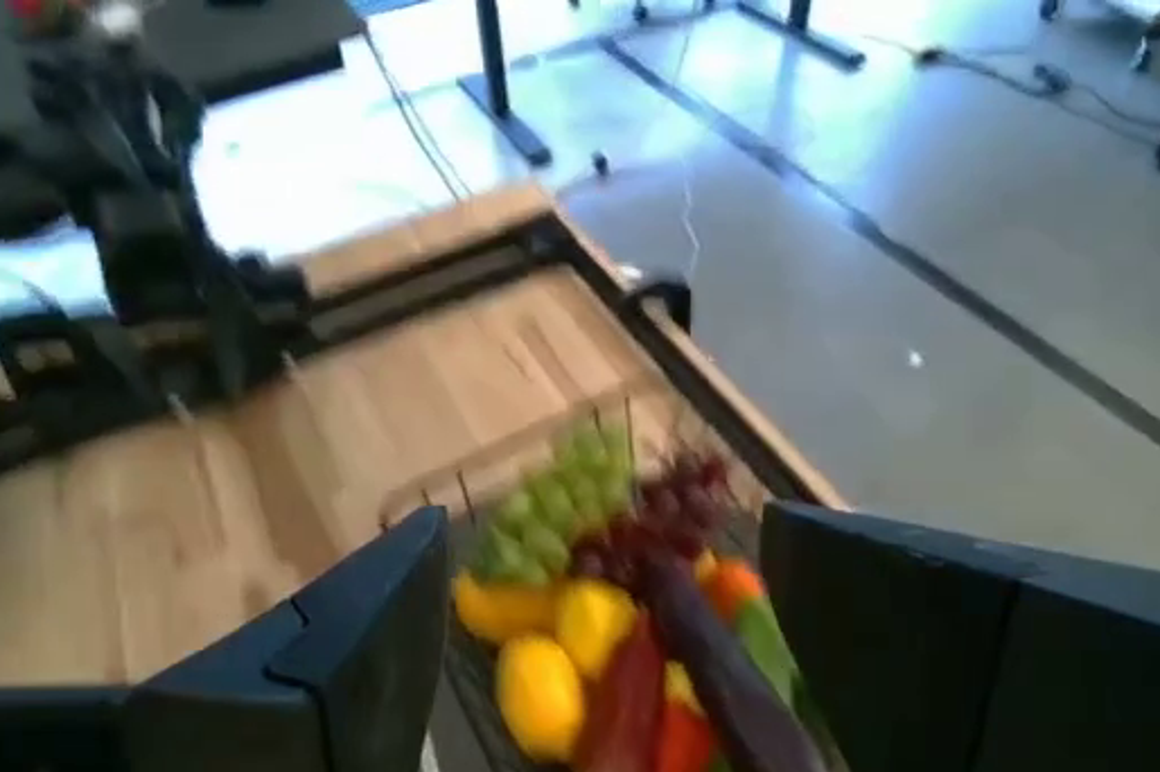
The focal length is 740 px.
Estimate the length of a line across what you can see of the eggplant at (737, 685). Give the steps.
True size: about 3.5 cm
Opposite edges: (703, 706), (761, 672)
Size in the image = sqrt((761 - 703)^2 + (706 - 672)^2) = 67 px
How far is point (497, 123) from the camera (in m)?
2.762
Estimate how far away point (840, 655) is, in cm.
8.4
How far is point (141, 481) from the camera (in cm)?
64.4
